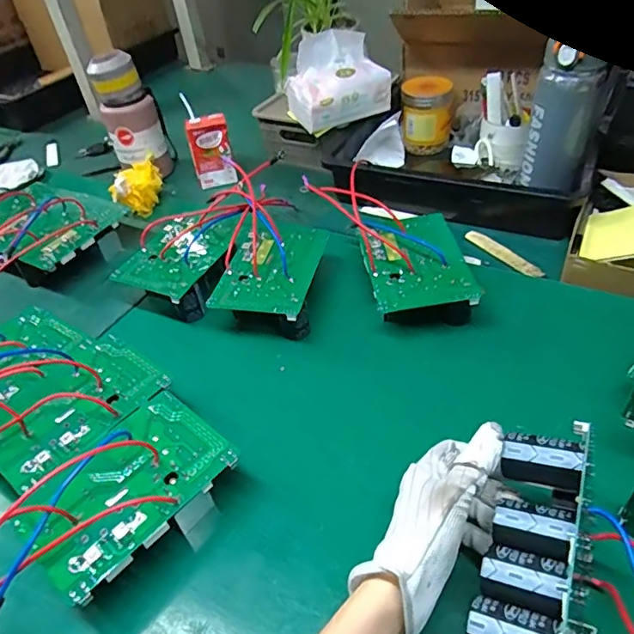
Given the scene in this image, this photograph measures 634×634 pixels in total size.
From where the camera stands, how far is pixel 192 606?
40.3cm

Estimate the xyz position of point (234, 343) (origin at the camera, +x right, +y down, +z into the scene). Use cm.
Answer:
(-9.8, 3.1, 62.2)

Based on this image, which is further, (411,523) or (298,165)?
(298,165)

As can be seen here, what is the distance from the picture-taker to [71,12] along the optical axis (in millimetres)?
1074

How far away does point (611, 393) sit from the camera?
1.833 feet

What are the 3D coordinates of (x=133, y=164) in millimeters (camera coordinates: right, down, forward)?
(-318, -264, 906)

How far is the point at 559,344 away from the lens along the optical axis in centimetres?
60.3

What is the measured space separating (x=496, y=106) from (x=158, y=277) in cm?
56.0

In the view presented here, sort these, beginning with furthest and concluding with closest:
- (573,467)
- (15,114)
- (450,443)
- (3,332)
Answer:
(15,114) > (3,332) > (450,443) > (573,467)

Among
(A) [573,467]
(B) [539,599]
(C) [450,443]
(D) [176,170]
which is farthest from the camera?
(D) [176,170]

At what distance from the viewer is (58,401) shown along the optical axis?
0.502 m

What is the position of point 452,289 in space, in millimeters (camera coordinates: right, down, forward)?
(148, -30, 571)

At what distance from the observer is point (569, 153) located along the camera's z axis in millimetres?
699

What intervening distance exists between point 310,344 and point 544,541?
32.9 centimetres

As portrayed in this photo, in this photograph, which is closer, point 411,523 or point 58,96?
point 411,523

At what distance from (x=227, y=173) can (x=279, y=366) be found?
0.470 m

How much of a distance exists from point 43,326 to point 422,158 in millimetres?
666

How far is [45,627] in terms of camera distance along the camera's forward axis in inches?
15.81

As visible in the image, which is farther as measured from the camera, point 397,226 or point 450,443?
point 397,226

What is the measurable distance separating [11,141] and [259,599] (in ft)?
3.835

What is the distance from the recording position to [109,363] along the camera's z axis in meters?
0.536

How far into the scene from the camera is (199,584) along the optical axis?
0.415 metres

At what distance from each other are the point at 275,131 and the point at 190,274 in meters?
0.386
